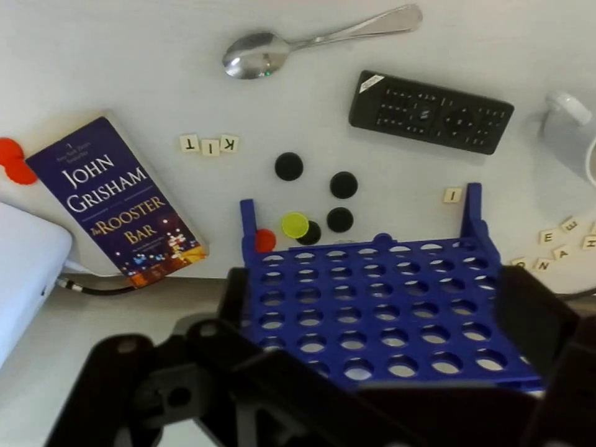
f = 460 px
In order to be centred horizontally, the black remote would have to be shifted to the left.
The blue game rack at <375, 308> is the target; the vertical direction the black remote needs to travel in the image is down.
